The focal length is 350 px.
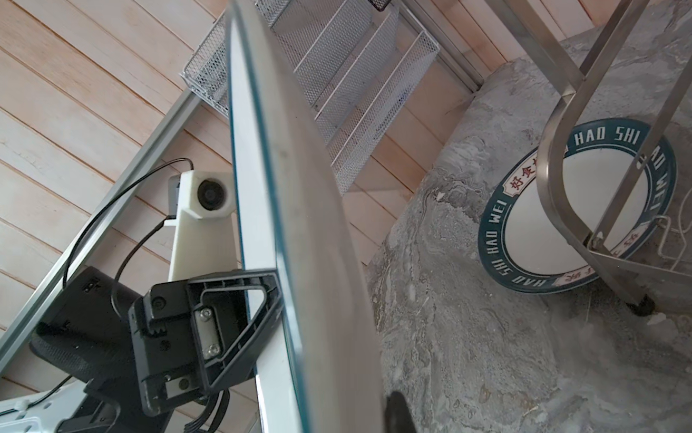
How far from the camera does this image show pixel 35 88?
0.608 metres

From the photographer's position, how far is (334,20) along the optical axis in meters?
0.628

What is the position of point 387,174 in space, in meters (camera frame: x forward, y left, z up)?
(0.756, -0.090, 0.084)

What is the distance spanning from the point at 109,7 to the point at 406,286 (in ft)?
2.159

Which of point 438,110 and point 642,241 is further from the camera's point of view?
point 438,110

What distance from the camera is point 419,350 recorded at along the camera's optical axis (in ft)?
1.496

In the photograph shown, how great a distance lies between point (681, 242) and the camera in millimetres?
260

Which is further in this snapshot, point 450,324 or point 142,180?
point 142,180

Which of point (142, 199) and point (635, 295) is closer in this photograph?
point (635, 295)

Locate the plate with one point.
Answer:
(300,231)

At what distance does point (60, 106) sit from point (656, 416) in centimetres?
83.9

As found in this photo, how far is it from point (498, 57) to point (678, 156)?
49.7 cm

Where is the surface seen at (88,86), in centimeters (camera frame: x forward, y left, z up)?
(62.6, 43.1, 20.5)

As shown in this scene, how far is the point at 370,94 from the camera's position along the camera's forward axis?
666mm

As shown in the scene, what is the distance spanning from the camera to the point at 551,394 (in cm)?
28.6

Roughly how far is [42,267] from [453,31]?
88.6 cm

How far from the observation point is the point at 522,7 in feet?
0.679

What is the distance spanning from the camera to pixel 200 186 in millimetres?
234
